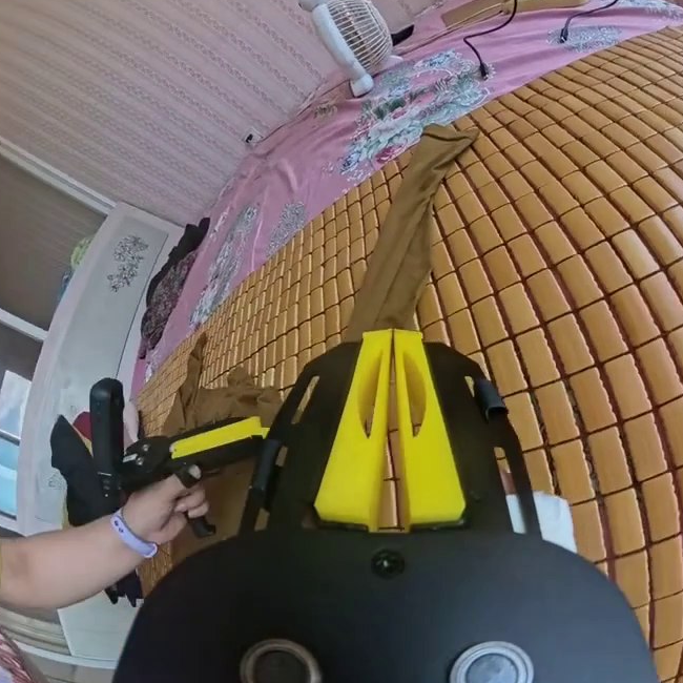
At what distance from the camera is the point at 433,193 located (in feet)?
0.835

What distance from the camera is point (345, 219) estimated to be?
35.3cm

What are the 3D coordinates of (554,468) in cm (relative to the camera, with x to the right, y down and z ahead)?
(11.6, 7.3, 12.8)

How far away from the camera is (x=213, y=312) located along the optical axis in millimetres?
594

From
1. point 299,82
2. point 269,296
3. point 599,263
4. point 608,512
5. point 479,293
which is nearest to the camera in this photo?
point 608,512

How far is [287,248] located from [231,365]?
195 millimetres

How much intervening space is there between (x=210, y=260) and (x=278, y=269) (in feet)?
1.525

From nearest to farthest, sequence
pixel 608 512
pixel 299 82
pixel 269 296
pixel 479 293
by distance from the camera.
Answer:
1. pixel 608 512
2. pixel 479 293
3. pixel 269 296
4. pixel 299 82

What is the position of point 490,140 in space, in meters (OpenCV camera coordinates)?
(0.144, -0.206, 0.231)

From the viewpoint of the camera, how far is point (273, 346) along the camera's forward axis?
37.0 centimetres

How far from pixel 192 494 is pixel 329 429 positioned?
0.249m

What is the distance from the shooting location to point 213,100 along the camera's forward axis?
92.8 cm

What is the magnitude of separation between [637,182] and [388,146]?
0.316 m

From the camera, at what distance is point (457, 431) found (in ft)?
0.234

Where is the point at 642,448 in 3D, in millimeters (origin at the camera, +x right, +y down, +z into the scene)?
(152, 59, 94)

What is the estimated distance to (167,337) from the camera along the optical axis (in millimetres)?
863

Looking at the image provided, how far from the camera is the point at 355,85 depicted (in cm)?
46.9

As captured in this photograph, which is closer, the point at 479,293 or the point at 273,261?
the point at 479,293

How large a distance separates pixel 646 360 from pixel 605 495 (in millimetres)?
78

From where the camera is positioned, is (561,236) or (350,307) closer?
(561,236)

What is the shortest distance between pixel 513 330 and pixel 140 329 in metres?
1.313

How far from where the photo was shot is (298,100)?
0.947 m

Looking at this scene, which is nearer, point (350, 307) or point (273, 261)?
point (350, 307)
